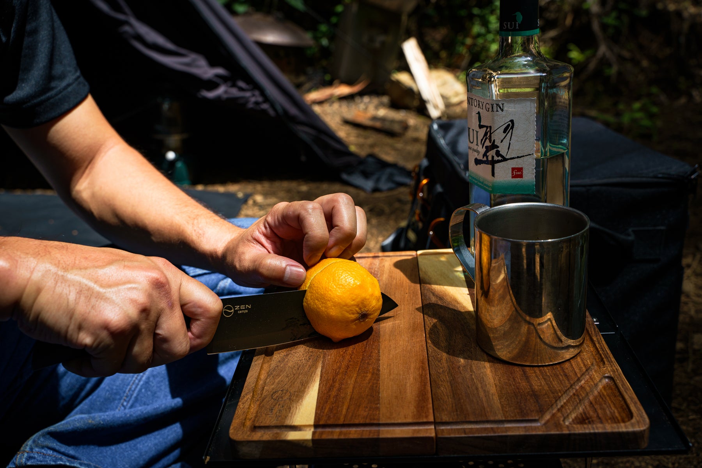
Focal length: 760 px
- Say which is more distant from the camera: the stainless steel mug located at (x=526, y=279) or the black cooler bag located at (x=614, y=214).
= black cooler bag
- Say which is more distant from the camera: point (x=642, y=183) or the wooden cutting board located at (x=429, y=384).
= point (x=642, y=183)
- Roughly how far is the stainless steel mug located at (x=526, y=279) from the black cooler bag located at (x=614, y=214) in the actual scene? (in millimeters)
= 365
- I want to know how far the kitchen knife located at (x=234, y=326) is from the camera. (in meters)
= 0.575
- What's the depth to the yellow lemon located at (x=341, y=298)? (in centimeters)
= 55.1
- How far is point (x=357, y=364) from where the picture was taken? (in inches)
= 21.8
